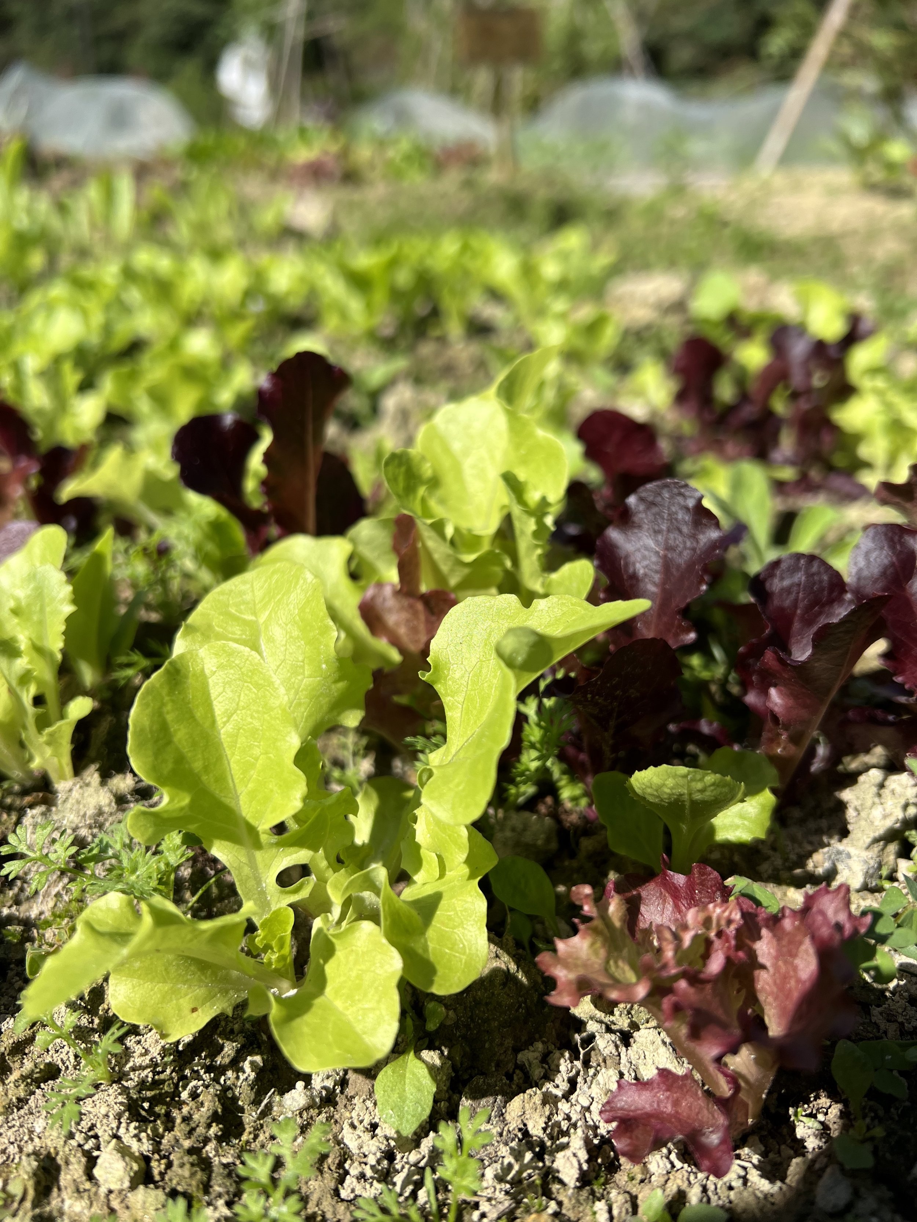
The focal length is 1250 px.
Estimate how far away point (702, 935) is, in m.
0.28
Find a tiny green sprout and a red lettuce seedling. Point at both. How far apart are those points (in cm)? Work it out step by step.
Tiny green sprout: pixel (89, 1073), depth: about 29.8 cm
Red lettuce seedling: pixel (711, 997), depth: about 27.7 cm
Difference in the image plane: about 14.7 cm
Depth difference = 29.8 - 27.7 = 2.1 cm
Distance = sqrt(difference in the image plane^2 + depth difference^2) = sqrt(14.7^2 + 2.1^2) = 14.8 cm
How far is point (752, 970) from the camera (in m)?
0.28
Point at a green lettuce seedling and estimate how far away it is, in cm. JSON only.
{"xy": [306, 829], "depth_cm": 30.6}
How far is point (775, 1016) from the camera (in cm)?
27.9
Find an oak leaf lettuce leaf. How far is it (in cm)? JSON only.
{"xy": [494, 685], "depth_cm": 28.8}
